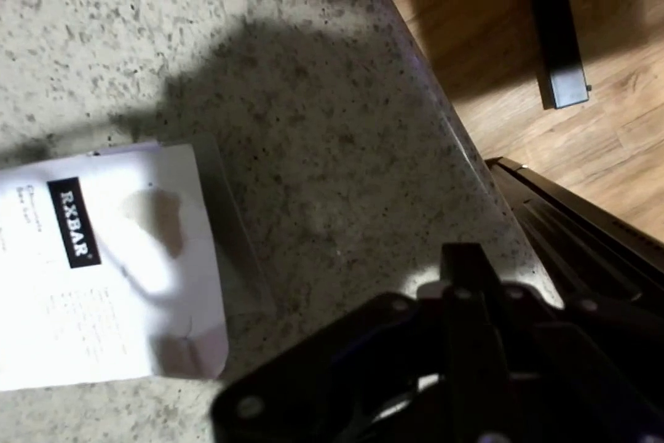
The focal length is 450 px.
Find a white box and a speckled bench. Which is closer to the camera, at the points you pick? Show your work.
White box: pixel (104, 320), depth ≈ 24.4 cm
Speckled bench: pixel (326, 203), depth ≈ 27.6 cm
Comparison: 24.4 < 27.6
Closer: white box
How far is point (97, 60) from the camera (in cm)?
27.5
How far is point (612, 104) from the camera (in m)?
1.060
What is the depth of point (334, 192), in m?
0.274
